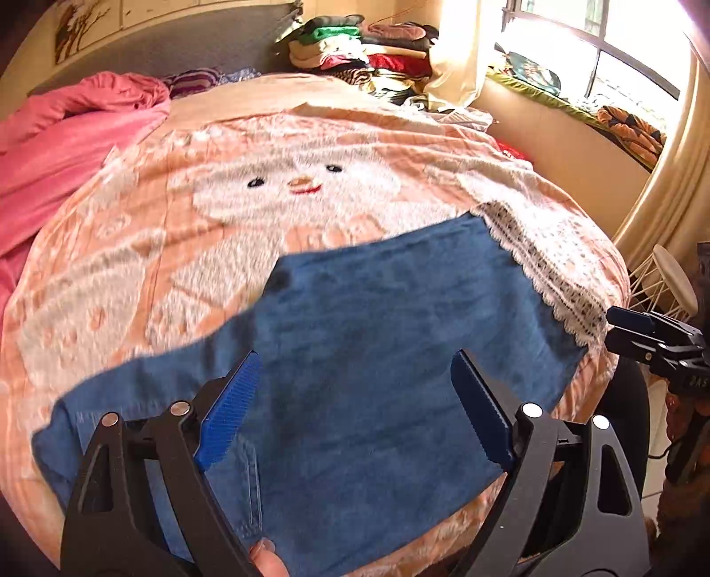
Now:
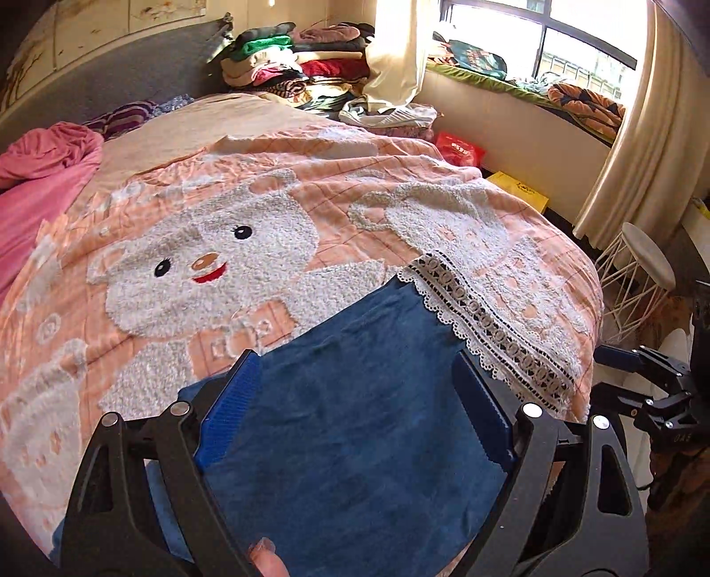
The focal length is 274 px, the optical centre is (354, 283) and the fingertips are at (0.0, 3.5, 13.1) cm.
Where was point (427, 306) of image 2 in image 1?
[493, 236]
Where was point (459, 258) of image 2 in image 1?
[516, 211]
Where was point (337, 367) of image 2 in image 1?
[426, 257]
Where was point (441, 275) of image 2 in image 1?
[504, 216]
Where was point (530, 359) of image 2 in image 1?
[572, 290]
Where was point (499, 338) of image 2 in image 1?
[547, 271]
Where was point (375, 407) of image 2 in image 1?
[455, 291]
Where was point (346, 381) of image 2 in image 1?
[434, 267]
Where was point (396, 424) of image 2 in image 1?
[471, 309]
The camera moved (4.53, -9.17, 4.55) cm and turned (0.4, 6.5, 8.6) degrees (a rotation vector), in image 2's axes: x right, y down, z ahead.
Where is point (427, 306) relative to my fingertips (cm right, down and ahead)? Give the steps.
Same point in image 1: (493, 236)
Lens distortion: too large to triangulate
Depth by eye ≈ 24.3 cm
Right of the camera ≈ 6.7 cm
Down from the camera ≈ 2.0 cm
Offset = (right, down, depth) − fingertips = (6.7, 2.0, 24.3) − (0.0, 3.5, 13.1) = (6.7, -1.5, 11.2) cm
Between the fingers? no
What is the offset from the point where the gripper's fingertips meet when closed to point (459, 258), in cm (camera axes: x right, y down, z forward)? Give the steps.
Same point in image 1: (516, 211)
Lens distortion: too large to triangulate
Depth by eye ≈ 31.1 cm
Right of the camera ≈ 12.7 cm
Down from the camera ≈ -3.1 cm
Offset = (right, down, depth) − fingertips = (12.7, -3.1, 31.1) − (0.0, 3.5, 13.1) = (12.7, -6.6, 18.0) cm
Between the fingers? no
